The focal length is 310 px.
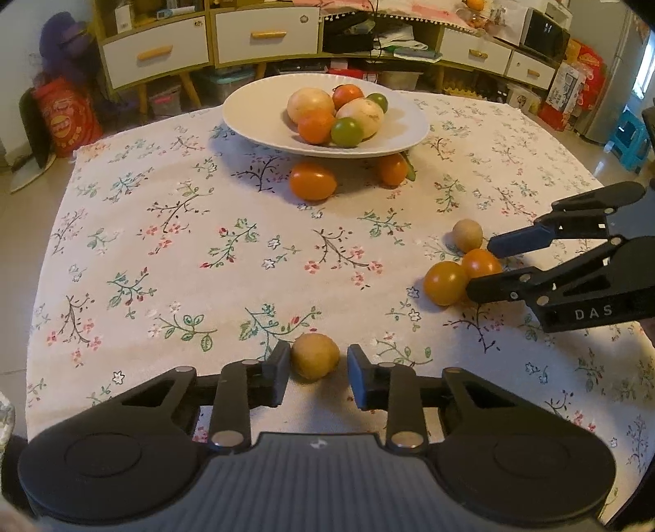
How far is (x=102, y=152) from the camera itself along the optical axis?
27.9cm

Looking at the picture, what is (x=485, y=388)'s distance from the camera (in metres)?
0.078

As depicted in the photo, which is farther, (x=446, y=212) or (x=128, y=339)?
(x=446, y=212)

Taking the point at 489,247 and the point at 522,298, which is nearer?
the point at 522,298

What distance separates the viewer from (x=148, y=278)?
7.48 inches

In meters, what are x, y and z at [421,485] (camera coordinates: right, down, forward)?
(0.020, 0.039, 0.046)

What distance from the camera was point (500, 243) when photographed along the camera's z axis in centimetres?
19.9

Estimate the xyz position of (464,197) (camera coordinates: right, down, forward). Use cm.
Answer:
(13.8, -7.8, 25.5)

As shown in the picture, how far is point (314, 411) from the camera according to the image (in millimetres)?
151

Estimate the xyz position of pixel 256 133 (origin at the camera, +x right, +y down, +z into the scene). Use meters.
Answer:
(-0.056, -0.134, 0.252)

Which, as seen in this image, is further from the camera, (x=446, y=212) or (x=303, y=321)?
(x=446, y=212)

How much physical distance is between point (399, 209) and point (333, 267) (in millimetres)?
86

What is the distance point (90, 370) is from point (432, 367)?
21.4cm

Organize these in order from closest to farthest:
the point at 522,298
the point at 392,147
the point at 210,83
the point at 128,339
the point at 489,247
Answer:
the point at 522,298 < the point at 128,339 < the point at 489,247 < the point at 392,147 < the point at 210,83

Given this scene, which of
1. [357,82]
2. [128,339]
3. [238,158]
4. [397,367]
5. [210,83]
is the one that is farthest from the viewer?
[210,83]

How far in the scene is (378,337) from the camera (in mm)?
179

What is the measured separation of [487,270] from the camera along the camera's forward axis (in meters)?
0.185

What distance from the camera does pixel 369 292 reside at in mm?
197

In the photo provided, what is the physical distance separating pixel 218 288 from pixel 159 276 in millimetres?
46

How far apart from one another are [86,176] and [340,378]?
331 millimetres

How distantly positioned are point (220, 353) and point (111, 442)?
0.117 meters

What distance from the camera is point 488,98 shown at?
124.1 cm

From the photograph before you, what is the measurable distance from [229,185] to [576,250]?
0.349m
